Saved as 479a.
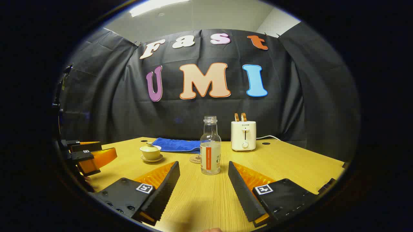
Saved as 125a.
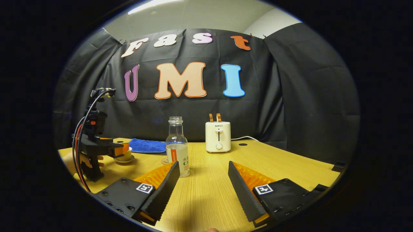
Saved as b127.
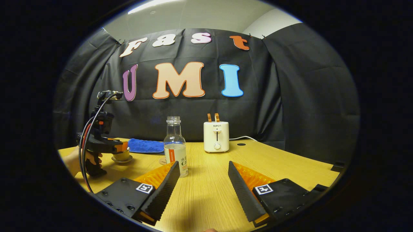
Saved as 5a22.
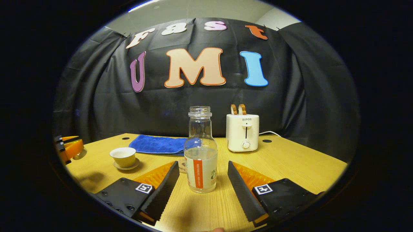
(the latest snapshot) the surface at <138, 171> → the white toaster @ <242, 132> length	39.8 cm
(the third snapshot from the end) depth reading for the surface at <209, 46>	70.9 cm
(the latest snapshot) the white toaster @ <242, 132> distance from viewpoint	37.7 cm
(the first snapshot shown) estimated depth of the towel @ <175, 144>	54.4 cm
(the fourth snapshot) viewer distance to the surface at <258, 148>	42.1 cm
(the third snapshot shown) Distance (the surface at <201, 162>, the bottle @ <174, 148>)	18.6 cm
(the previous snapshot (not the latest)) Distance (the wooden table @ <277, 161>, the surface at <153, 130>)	80.7 cm
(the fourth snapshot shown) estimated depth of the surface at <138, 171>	21.6 cm
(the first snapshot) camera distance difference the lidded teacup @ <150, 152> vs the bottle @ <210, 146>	5.5 cm
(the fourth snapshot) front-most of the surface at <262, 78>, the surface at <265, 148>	the surface at <265, 148>
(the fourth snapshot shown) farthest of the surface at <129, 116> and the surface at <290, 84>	the surface at <129, 116>
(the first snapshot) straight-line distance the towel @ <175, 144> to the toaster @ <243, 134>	37.1 cm
